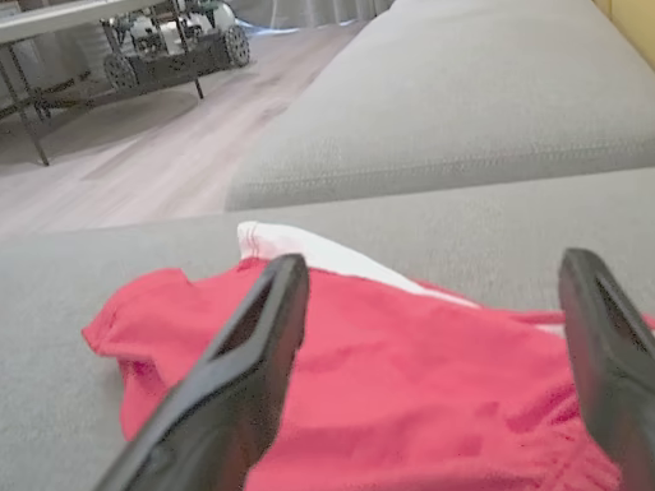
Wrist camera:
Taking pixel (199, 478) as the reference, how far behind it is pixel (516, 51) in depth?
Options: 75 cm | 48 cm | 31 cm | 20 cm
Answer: 75 cm
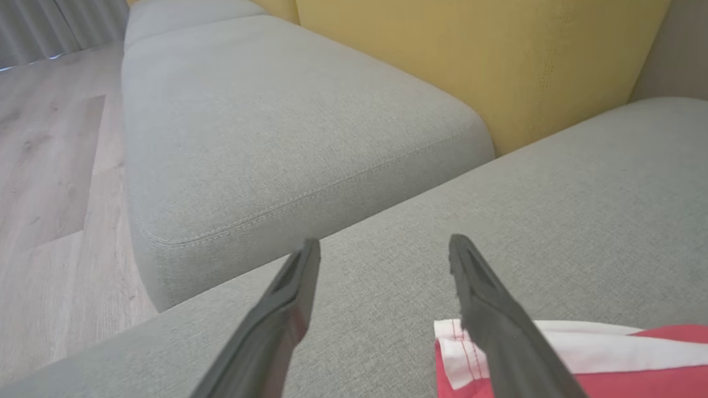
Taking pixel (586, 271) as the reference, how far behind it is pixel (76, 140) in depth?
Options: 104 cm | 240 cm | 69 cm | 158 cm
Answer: 104 cm
